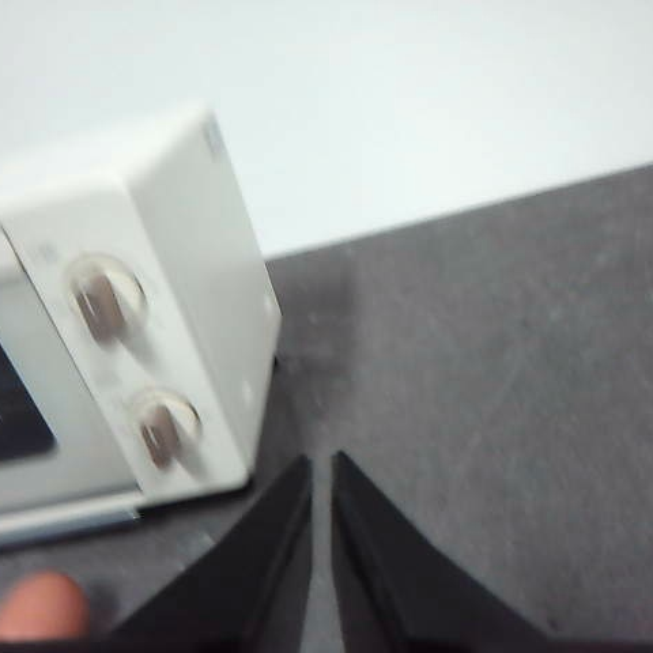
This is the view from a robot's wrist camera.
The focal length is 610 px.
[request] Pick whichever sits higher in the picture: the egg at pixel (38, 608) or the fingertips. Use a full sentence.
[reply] In the picture, the fingertips appear higher than the egg at pixel (38, 608).
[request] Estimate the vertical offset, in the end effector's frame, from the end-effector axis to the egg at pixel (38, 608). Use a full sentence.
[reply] The up/down move of the end effector in its own frame that lines it up with the egg at pixel (38, 608) is 0.163 meters down.
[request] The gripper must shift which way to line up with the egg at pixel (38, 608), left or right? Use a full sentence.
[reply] With respect to the fingers, the egg at pixel (38, 608) is located on the left.
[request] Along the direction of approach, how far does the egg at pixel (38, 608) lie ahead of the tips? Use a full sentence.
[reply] The along-axis distance from the fingertips to the egg at pixel (38, 608) works out to 0.123 meters.
